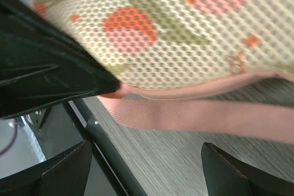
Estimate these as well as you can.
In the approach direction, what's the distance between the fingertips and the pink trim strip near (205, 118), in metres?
0.034 m
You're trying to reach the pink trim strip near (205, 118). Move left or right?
Right
